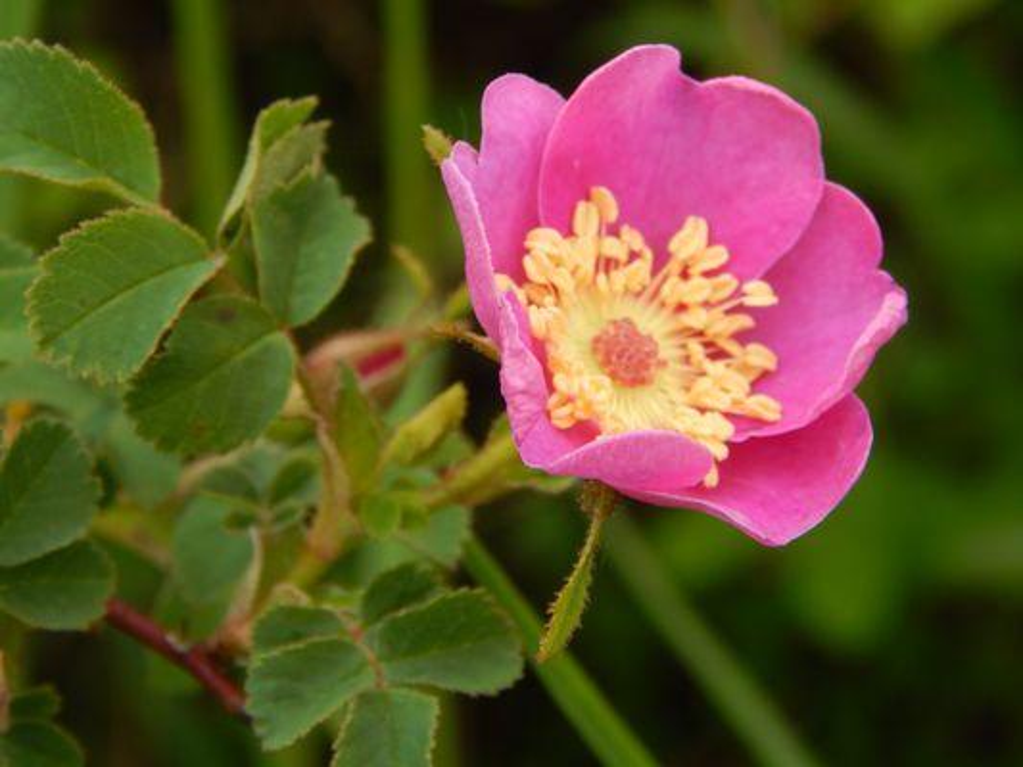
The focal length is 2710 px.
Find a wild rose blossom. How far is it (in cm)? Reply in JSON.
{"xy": [676, 288], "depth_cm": 21.4}
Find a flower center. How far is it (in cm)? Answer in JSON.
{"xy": [643, 328], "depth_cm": 22.0}
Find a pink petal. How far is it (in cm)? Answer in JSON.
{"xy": [688, 156], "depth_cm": 21.2}
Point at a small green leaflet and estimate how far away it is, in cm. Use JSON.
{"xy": [116, 290], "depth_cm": 18.6}
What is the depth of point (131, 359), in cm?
18.3
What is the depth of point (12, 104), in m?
0.186
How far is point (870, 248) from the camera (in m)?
0.209
